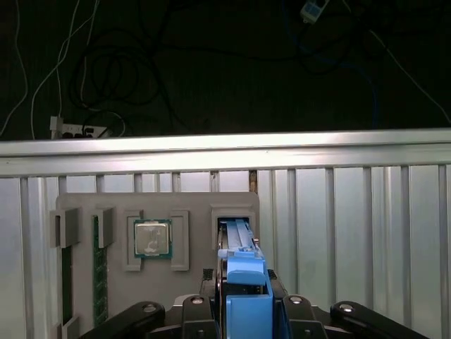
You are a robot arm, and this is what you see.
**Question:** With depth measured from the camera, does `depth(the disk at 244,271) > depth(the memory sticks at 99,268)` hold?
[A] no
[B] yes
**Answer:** A

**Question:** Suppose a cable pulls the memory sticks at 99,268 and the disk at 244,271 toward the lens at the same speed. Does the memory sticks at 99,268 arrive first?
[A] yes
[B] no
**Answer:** B

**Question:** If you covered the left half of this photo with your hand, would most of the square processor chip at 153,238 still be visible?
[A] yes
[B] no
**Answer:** B

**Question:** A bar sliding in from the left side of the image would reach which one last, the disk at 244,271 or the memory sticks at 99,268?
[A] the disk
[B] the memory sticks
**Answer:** A

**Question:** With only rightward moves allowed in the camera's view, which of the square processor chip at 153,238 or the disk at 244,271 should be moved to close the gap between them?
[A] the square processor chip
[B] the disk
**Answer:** A

